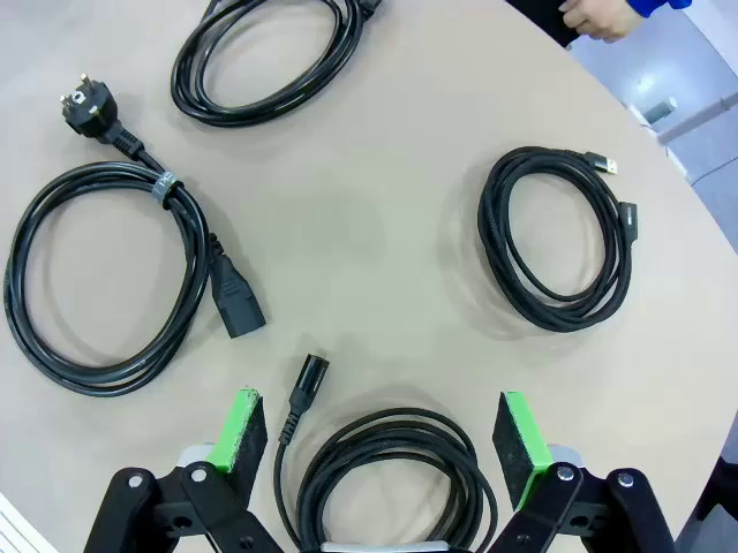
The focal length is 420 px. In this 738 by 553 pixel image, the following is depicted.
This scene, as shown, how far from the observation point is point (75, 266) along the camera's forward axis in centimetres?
23.1

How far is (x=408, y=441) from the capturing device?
241 mm

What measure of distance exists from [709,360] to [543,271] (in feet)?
0.749

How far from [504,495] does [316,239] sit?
221mm

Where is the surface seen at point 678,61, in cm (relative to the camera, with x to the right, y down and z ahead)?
(168.2, -121.8, 160.7)

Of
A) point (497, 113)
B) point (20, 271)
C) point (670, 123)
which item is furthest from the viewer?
point (670, 123)

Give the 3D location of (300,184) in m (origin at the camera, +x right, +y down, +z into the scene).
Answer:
(-0.045, -0.065, 0.264)

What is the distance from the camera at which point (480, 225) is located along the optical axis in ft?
0.880

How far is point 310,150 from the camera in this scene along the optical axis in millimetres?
268

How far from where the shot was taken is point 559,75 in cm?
31.8

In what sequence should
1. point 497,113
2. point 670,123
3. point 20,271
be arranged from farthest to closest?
point 670,123 > point 497,113 > point 20,271

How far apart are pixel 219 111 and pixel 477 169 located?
0.602 ft

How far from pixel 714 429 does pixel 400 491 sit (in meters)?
0.339

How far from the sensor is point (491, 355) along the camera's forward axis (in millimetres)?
272

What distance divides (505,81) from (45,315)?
38.7cm

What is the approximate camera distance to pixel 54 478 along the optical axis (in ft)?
0.686

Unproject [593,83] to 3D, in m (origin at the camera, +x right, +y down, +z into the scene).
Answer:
(0.210, -0.190, 0.326)

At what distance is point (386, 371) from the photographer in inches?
10.19

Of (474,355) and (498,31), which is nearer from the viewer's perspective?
(474,355)

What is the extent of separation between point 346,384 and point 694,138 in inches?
82.17

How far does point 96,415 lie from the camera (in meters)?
0.222

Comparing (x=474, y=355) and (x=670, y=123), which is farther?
(x=670, y=123)
